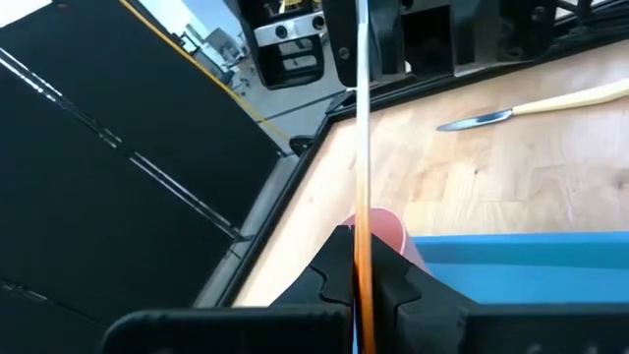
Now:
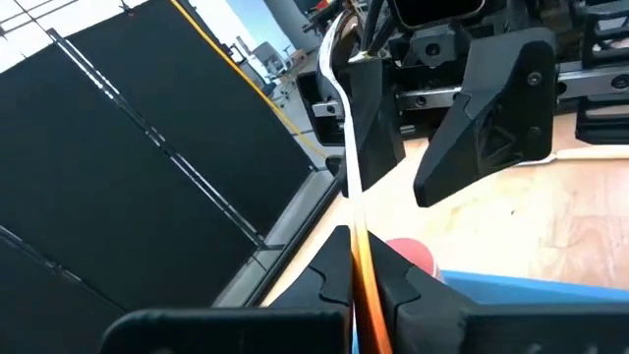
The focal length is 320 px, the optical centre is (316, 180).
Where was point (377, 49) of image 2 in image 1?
moved
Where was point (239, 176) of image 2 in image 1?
[206, 170]
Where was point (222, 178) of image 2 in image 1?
[188, 174]
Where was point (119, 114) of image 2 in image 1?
[65, 118]
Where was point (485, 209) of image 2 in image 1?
[449, 172]
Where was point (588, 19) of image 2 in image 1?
out of view
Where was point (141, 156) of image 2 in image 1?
[96, 161]
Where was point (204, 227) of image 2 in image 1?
[176, 226]
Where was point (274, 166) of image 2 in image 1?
[242, 156]
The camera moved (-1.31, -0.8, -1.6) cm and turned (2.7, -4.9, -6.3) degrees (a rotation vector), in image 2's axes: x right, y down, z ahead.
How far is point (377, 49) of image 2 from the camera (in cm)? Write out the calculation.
Match in image 1: it moved, so can't triangulate
Depth ≈ 18.4 cm
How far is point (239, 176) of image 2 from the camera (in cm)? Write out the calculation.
Match in image 1: (206, 170)
Lens distortion: small
Corrected for the turn = (206, 170) rotated by (-2.7, 4.9, 6.3) degrees = (237, 175)
Parallax in x = 237 − 239 = -2 px, too small to triangulate
Depth ≈ 233.6 cm
